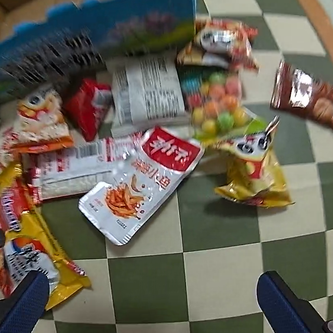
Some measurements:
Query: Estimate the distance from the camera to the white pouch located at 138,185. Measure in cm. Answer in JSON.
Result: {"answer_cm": 23.3}
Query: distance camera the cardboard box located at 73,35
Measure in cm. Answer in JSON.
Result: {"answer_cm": 21.7}
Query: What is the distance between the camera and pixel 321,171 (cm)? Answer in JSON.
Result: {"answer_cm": 23.4}
